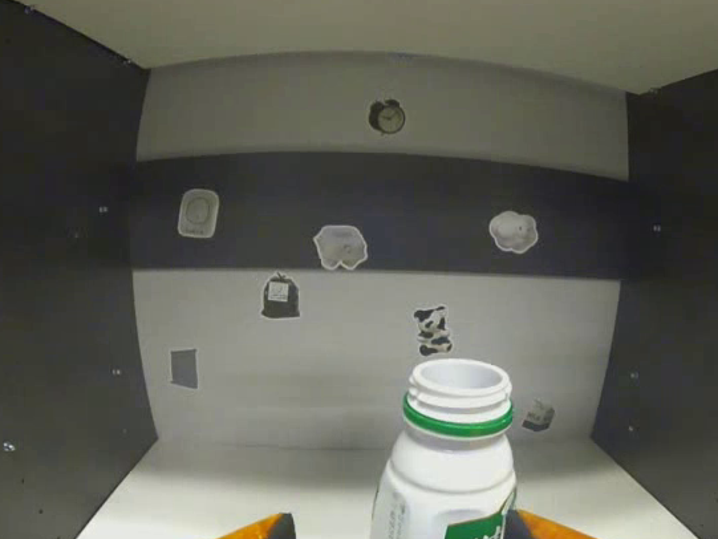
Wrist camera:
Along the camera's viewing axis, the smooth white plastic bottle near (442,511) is 4.6 inches out.
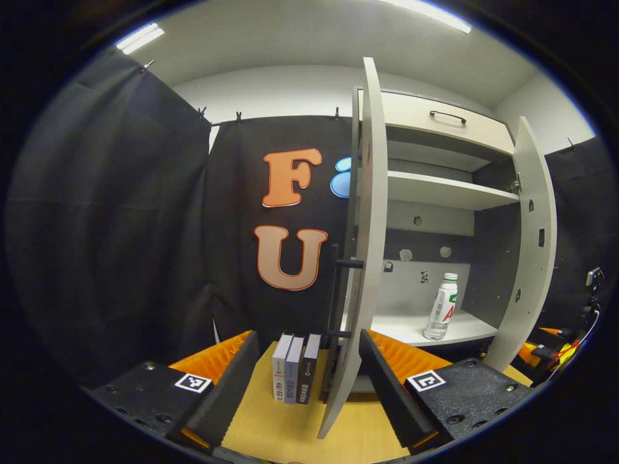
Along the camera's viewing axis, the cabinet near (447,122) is 16.0 inches out.
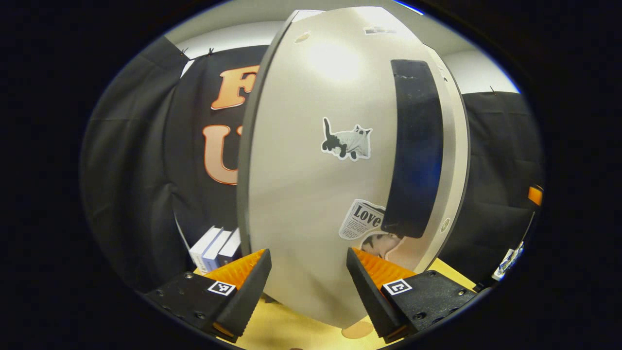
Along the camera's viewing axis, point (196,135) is 24.5 inches out.
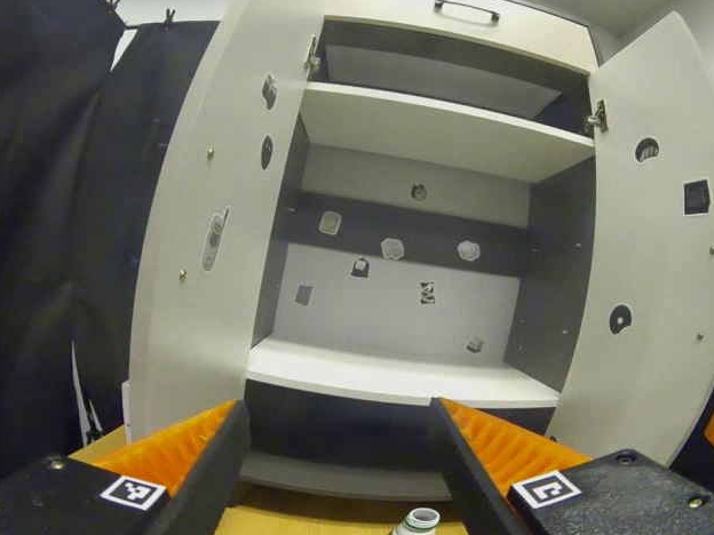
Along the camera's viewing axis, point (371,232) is 28.8 inches out.
